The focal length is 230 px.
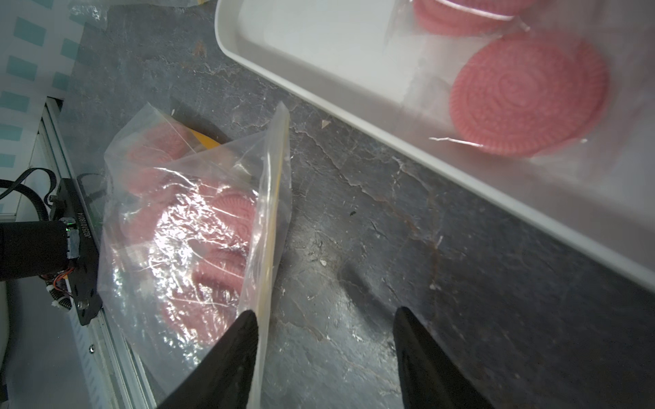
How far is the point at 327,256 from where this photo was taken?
5.19 inches

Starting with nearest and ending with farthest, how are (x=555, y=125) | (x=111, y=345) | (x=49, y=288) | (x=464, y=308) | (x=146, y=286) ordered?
(x=555, y=125) < (x=464, y=308) < (x=146, y=286) < (x=111, y=345) < (x=49, y=288)

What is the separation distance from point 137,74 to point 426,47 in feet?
1.000

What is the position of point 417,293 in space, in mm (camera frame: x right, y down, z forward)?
(45, 42, 108)

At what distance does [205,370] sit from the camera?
2.58 inches

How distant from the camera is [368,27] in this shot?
4.79 inches

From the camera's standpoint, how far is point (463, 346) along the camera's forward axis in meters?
0.099

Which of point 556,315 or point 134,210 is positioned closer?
point 556,315

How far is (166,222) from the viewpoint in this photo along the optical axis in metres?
0.137

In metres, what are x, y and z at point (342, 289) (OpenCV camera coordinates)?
(0.012, 0.047, 0.127)

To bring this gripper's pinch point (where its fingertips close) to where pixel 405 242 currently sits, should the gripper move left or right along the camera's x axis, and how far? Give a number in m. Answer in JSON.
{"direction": "right", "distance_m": 0.040}

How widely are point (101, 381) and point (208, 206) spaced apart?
0.965 ft

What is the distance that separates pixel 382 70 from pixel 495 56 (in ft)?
0.152

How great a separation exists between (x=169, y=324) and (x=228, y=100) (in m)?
0.147

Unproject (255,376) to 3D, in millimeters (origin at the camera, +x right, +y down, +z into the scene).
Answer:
(-34, 87, 119)

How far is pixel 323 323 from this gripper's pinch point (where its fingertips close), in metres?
0.040

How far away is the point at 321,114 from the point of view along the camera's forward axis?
0.138 meters

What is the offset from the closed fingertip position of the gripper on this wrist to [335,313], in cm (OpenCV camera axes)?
(0.7, 1.0, 3.3)

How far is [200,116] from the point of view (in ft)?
0.646

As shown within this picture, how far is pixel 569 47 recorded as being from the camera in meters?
0.077

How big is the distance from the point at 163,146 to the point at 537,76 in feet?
0.688

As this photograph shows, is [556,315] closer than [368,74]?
Yes

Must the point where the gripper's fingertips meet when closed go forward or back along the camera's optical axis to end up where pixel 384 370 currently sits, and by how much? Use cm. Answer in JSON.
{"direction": "forward", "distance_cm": 1.9}

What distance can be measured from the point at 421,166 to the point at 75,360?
1.529 feet

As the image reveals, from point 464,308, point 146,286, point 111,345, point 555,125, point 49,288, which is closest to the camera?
point 555,125

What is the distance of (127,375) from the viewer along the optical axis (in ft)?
0.789
